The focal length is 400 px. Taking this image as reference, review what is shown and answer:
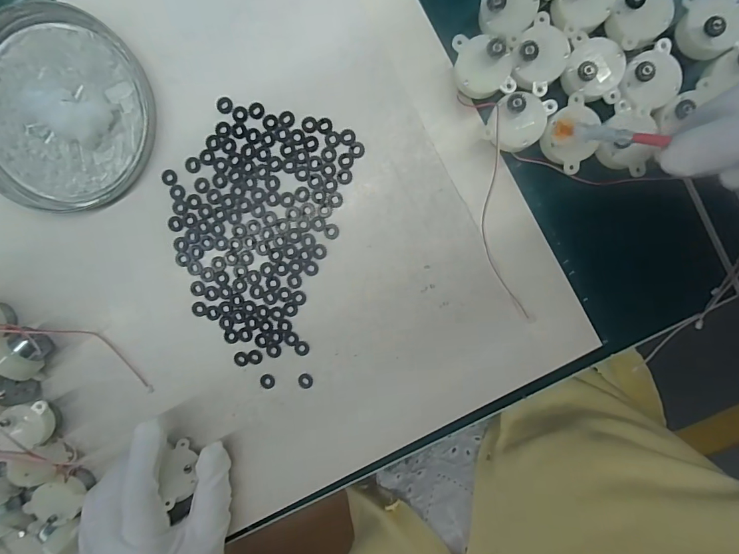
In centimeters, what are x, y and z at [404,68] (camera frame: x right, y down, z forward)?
(2.3, -13.6, 26.0)

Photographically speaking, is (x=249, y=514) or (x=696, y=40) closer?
(x=696, y=40)

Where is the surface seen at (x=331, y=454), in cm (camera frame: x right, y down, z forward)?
(-2.8, 13.1, 29.3)

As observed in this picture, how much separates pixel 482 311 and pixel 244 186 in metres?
0.185

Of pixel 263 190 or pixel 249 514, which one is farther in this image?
pixel 249 514

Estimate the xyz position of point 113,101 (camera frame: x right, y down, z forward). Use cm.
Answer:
(-17.3, -11.9, 27.0)

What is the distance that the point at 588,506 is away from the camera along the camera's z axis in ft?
0.716

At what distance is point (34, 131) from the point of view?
27.6 centimetres

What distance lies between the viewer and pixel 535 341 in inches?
10.74

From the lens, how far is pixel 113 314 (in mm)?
294

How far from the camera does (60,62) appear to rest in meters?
0.270

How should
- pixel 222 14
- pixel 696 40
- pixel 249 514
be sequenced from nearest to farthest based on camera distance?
pixel 696 40 < pixel 222 14 < pixel 249 514

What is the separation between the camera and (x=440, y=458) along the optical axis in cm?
30.7

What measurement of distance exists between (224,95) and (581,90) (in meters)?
0.224

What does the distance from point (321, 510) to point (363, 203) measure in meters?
0.348

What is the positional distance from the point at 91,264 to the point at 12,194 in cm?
6.9

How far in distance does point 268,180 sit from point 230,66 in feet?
0.256

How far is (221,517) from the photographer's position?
0.281 m

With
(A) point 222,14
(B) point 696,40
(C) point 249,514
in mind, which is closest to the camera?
(B) point 696,40

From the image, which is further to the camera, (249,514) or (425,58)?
(249,514)

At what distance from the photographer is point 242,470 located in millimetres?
300

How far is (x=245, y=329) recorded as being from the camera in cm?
28.6

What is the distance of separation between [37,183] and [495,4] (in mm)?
323
